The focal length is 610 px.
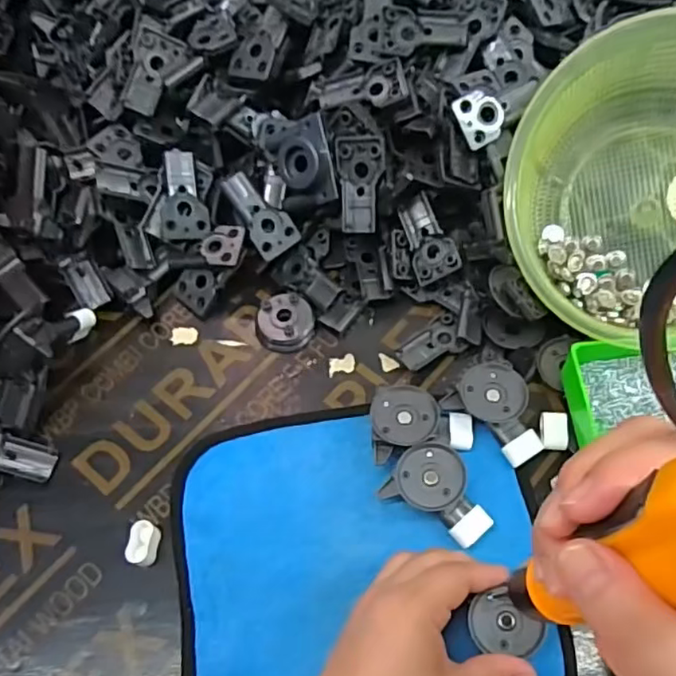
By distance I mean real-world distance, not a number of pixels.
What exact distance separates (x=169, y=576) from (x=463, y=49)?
1.306ft

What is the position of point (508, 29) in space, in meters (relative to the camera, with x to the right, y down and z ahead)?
(0.120, -0.204, 0.456)

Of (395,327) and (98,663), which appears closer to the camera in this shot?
(98,663)

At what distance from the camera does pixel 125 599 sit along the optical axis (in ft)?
1.18

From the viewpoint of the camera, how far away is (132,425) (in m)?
0.42

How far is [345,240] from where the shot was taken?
0.47 metres

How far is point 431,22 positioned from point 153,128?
0.683ft

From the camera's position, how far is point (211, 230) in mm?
465

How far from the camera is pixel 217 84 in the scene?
0.47m

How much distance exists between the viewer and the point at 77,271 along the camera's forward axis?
463 mm

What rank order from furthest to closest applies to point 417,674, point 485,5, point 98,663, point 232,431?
point 485,5, point 232,431, point 98,663, point 417,674

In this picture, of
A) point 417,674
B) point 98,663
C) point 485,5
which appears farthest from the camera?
point 485,5

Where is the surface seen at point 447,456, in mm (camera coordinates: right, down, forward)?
(68, 75, 362)

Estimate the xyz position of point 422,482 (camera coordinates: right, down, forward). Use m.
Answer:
(0.052, 0.090, 0.355)

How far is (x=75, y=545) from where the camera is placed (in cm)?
38.1

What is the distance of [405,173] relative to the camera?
433 mm

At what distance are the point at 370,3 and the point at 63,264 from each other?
28.2 centimetres

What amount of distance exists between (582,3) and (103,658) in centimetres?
56.3

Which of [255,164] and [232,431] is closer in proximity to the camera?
[232,431]

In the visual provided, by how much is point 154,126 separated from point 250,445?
9.59 inches

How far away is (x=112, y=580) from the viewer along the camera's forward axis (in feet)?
1.20

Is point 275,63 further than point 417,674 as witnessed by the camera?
Yes

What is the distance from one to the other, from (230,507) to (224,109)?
0.28m
